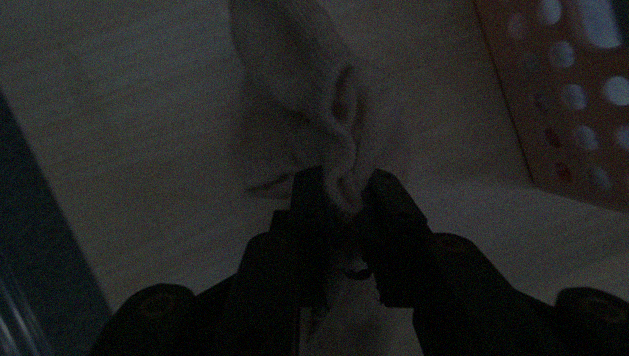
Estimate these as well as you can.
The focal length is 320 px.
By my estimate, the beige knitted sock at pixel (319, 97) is 0.089 metres from the camera.
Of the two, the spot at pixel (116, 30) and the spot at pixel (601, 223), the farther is the spot at pixel (601, 223).
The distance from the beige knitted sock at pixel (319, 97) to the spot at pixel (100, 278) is 0.135 metres.
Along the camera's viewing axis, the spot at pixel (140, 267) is 0.149 metres out.
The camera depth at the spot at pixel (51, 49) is 0.136 metres.
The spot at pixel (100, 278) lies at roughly 0.148 metres from the camera.
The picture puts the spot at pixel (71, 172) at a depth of 0.142 metres.
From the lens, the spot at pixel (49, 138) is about 0.140 metres away.
